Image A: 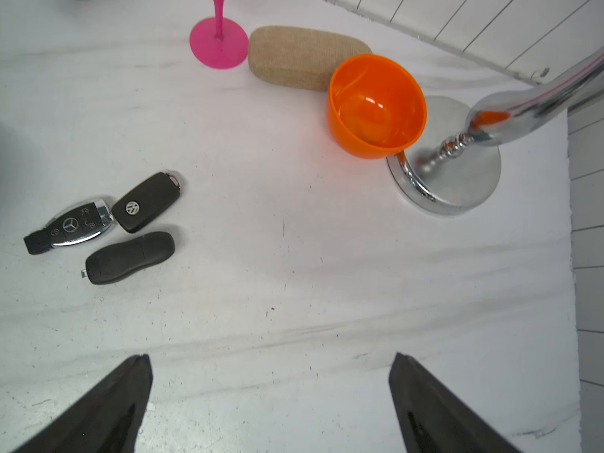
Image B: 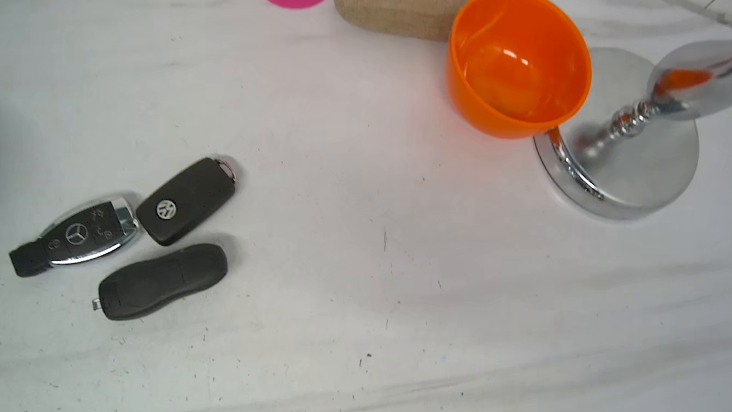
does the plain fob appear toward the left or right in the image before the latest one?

left

